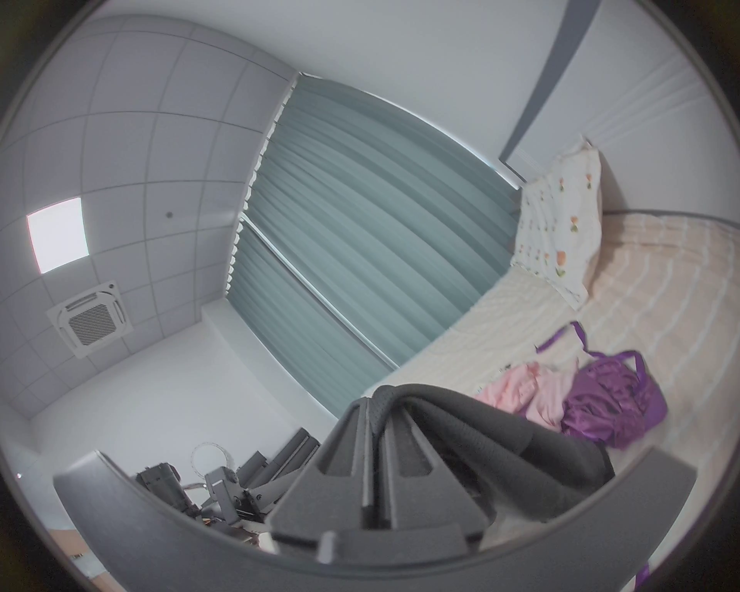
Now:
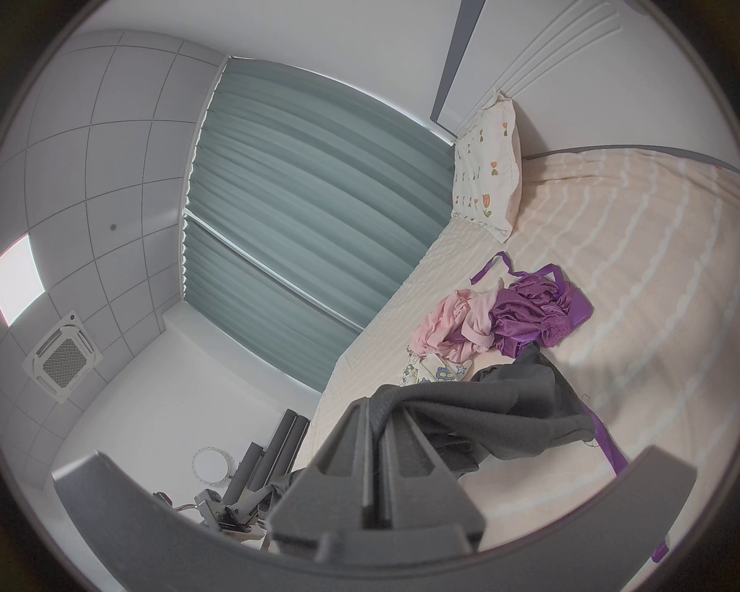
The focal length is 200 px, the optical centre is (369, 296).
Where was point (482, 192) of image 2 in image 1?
[556, 248]
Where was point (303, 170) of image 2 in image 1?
[362, 196]
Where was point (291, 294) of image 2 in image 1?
[330, 316]
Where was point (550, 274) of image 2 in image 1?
[631, 361]
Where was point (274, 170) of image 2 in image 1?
[334, 192]
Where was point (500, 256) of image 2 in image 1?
[572, 325]
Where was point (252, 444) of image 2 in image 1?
[257, 453]
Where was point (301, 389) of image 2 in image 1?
[320, 411]
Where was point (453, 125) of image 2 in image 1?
[523, 168]
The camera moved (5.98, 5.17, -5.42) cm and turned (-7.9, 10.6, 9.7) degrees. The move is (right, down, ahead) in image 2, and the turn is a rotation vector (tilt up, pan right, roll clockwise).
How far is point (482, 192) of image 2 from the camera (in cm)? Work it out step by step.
Match in image 1: (556, 248)
Lens distortion: too large to triangulate
Depth ≈ 58.7 cm
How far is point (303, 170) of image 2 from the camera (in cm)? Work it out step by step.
Match in image 1: (362, 196)
Lens distortion: too large to triangulate
Depth ≈ 141.1 cm
